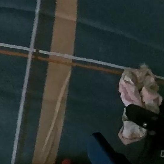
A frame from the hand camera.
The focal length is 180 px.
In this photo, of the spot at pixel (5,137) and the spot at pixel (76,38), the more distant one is the spot at pixel (76,38).
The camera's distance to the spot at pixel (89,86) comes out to 204 mm.
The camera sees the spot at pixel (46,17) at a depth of 191 mm.
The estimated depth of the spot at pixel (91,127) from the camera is 202 mm.
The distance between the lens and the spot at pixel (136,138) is 199 mm.
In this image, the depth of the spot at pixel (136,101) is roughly 192 mm.
